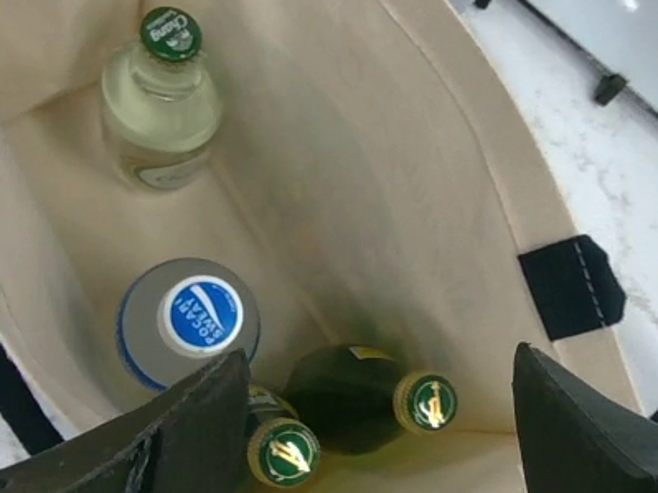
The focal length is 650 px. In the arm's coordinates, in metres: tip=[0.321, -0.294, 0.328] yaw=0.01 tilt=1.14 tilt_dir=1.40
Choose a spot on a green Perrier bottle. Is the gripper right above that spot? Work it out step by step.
Green Perrier bottle: at (282, 447)
Spot straight below the gripper: (210, 409)
Gap right in the picture: about 0.007 m
Gap up in the picture: about -0.021 m
Picture right, in the arm's axes = (cos(yaw), sin(yaw)) = (cos(0.01), sin(0.01)) = (1.000, 0.010)
Picture up, in the arm's axes = (-sin(yaw), cos(yaw)) = (-0.010, 1.000)
Move = gap right * picture right + gap up * picture up = 0.007 * (1.000, 0.010) + (-0.021) * (-0.010, 1.000) = (0.007, -0.021) m
New position = tip + move = (0.321, -0.294) + (0.007, -0.021) = (0.328, -0.315) m
Length of the move = sqrt(0.007^2 + (-0.021)^2) = 0.022 m
Lined up (within 0.02 m)? 0.022 >= 0.02, so no
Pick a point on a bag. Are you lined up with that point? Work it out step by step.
Bag: at (378, 188)
Spot straight below the gripper: (210, 409)
Gap right in the picture: about 0.057 m
Gap up in the picture: about 0.105 m
Picture right, in the arm's axes = (cos(yaw), sin(yaw)) = (cos(0.01), sin(0.01)) = (1.000, 0.010)
Picture up, in the arm's axes = (-sin(yaw), cos(yaw)) = (-0.010, 1.000)
Move = gap right * picture right + gap up * picture up = 0.057 * (1.000, 0.010) + 0.105 * (-0.010, 1.000) = (0.056, 0.106) m
New position = tip + move = (0.321, -0.294) + (0.056, 0.106) = (0.377, -0.188) m
Length of the move = sqrt(0.056^2 + 0.106^2) = 0.120 m
Lined up (within 0.02 m)? 0.120 >= 0.02, so no
